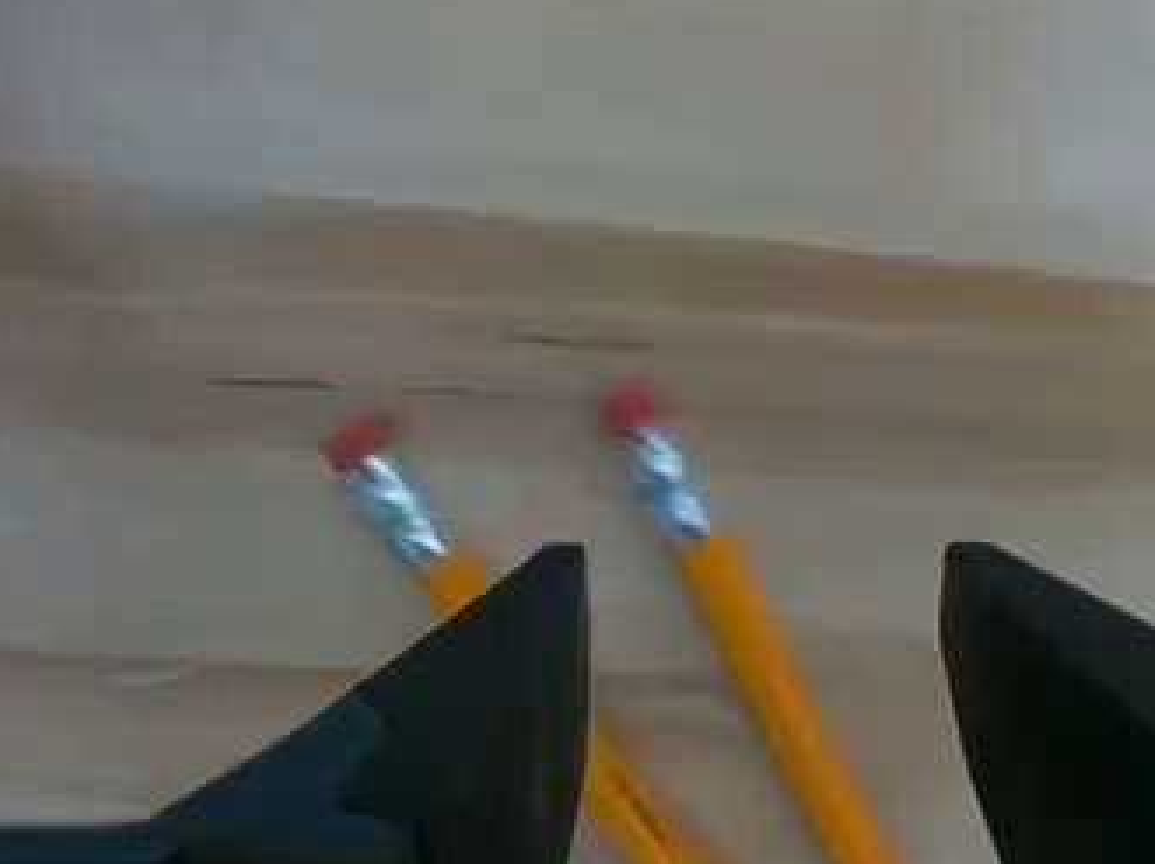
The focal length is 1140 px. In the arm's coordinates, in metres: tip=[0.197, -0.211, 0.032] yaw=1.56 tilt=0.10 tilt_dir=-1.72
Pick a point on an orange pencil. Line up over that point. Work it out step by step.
Orange pencil: pixel (712, 561)
Going straight down, the gripper lands at: (773, 435)
Offset right in the image ~ -0.007 m
Offset up in the image ~ -0.015 m
Image right, in the arm's axes = (cos(yaw), sin(yaw)) = (cos(1.56), sin(1.56)) = (0.011, 1.000)
Image up, in the arm's axes = (-sin(yaw), cos(yaw)) = (-1.000, 0.011)
Move = offset right * image right + offset up * image up = -0.007 * (0.011, 1.000) + (-0.015) * (-1.000, 0.011) = (0.015, -0.007) m
Goal = tip + move = (0.197, -0.211) + (0.015, -0.007) = (0.212, -0.218) m
Length of the move = sqrt(0.015**2 + (-0.007)**2) = 0.017 m
Lined up before the move (within 0.02 m)? 0.017 < 0.02, so yes
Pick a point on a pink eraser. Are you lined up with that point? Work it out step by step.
Pink eraser: pixel (355, 442)
Going straight down, the gripper lands at: (773, 435)
Offset right in the image ~ -0.056 m
Offset up in the image ~ -0.003 m
Image right, in the arm's axes = (cos(yaw), sin(yaw)) = (cos(1.56), sin(1.56)) = (0.011, 1.000)
Image up, in the arm's axes = (-sin(yaw), cos(yaw)) = (-1.000, 0.011)
Move = offset right * image right + offset up * image up = -0.056 * (0.011, 1.000) + (-0.003) * (-1.000, 0.011) = (0.002, -0.056) m
Goal = tip + move = (0.197, -0.211) + (0.002, -0.056) = (0.199, -0.267) m
Length of the move = sqrt(0.002**2 + (-0.056)**2) = 0.056 m
Lined up (within 0.02 m)? 0.056 >= 0.02, so no
